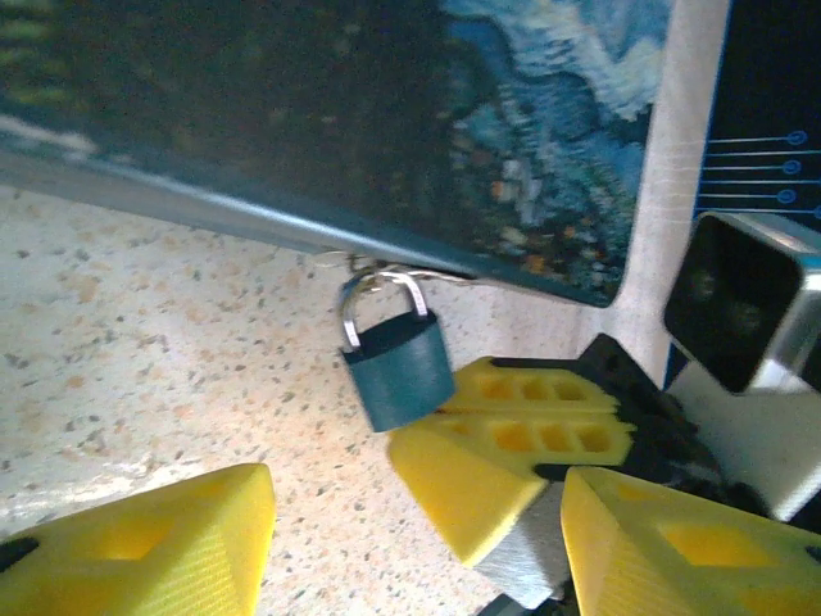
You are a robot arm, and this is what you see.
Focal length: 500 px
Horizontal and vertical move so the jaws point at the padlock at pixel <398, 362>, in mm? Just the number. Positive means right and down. (-5, -9)
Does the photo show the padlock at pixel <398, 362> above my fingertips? yes
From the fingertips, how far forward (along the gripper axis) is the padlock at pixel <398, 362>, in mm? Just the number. 29
